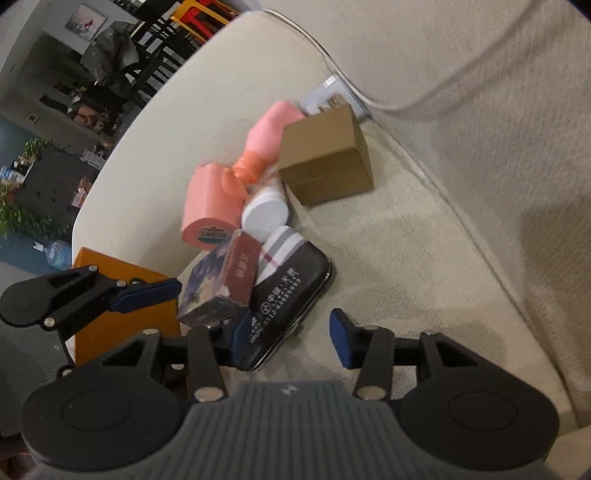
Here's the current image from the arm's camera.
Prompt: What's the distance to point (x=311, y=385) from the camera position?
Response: 60 mm

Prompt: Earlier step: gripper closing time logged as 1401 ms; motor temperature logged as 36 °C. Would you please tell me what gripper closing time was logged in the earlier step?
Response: The logged gripper closing time was 1401 ms.

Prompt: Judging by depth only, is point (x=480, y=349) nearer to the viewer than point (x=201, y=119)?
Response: Yes

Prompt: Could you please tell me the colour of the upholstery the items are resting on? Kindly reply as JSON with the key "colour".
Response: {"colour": "cream"}

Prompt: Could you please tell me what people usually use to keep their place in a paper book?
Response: A bookmark

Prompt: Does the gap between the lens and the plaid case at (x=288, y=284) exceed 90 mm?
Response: Yes

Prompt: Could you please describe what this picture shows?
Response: A robot's black gripper is reaching towards a small pile of boxes, pink bottles and a dark case on a cream-coloured cushioned seat, with a room visible in the background.

